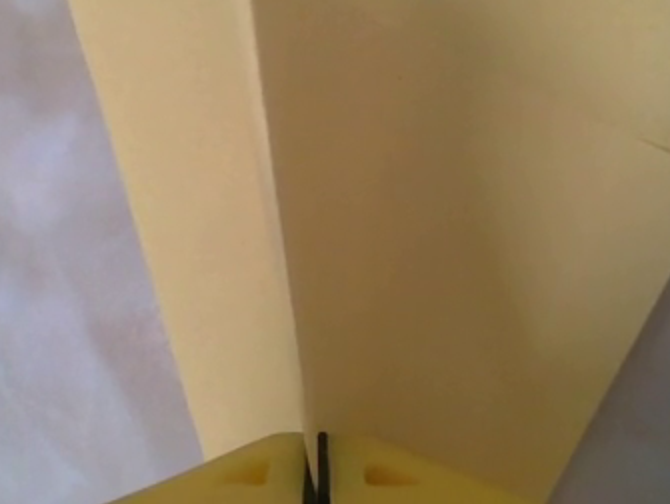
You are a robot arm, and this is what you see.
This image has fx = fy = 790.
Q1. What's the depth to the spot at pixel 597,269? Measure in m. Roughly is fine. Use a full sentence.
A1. The distance between the lens and the spot at pixel 597,269 is 0.09 m.

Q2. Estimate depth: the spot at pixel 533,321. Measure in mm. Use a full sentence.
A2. The camera is separated from the spot at pixel 533,321 by 88 mm.

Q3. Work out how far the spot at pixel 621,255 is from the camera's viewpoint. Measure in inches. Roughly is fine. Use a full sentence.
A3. The spot at pixel 621,255 sits 3 in from the camera.

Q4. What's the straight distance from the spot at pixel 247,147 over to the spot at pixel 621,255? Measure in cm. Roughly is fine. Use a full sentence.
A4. The spot at pixel 247,147 and the spot at pixel 621,255 are 5 cm apart.

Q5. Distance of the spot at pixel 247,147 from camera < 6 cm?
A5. No

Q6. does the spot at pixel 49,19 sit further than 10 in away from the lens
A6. No

